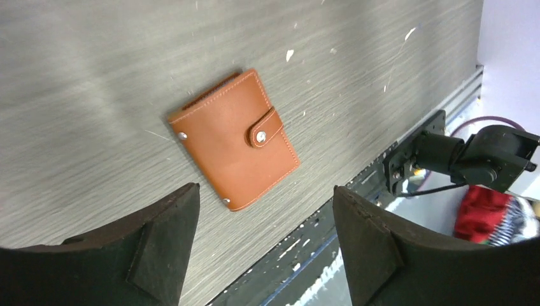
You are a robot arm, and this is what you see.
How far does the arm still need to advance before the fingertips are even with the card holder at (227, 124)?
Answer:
7.8 centimetres forward.
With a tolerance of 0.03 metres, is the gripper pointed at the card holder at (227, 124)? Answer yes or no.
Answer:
No.
